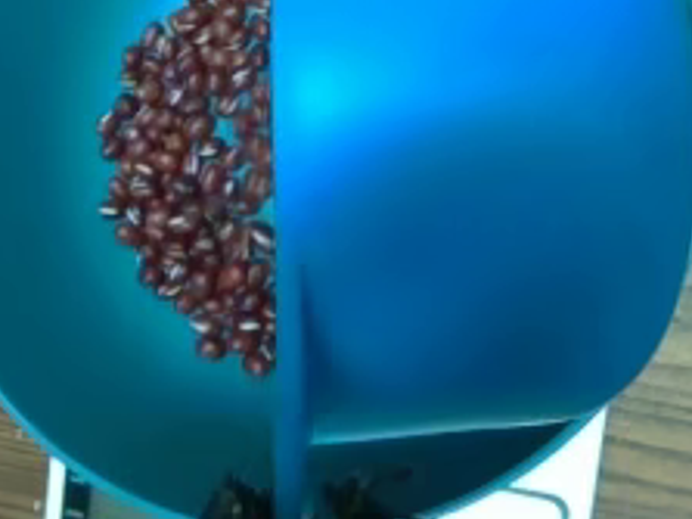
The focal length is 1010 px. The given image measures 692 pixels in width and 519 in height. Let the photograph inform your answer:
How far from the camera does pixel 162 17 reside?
0.26 metres

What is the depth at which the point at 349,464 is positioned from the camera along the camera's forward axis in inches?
8.29

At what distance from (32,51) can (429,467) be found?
136 millimetres

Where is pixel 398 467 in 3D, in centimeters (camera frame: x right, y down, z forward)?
(1.0, 4.1, 20.5)

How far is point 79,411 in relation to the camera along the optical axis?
221 millimetres

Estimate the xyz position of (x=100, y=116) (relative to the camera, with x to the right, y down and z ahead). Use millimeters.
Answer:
(-65, -38, 264)

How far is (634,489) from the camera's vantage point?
11.25 inches

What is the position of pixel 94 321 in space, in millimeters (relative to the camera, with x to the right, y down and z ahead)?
(-61, 15, 245)

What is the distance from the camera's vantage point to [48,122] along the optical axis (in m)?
0.25

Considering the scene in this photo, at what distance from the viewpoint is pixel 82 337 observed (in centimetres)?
24.0

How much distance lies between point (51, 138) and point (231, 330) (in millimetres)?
67

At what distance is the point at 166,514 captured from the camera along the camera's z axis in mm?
204

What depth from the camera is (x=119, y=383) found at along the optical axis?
23.7 cm

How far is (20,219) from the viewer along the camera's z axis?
0.786 feet
